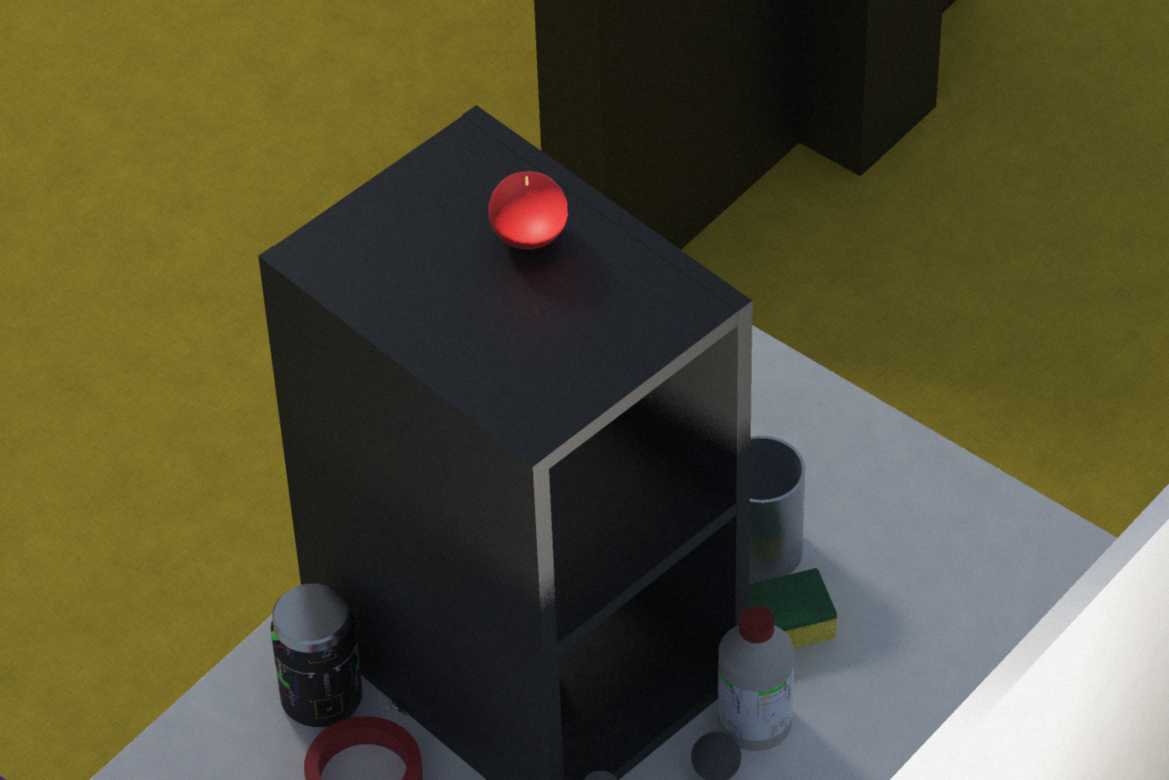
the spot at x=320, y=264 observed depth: 9.8 feet
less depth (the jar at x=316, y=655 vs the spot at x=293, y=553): the jar at x=316, y=655
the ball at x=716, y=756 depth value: 10.5 feet
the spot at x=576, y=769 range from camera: 10.6 feet
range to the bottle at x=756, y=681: 10.4 feet
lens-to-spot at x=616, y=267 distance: 9.8 feet
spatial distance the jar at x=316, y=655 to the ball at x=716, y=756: 1.1 feet
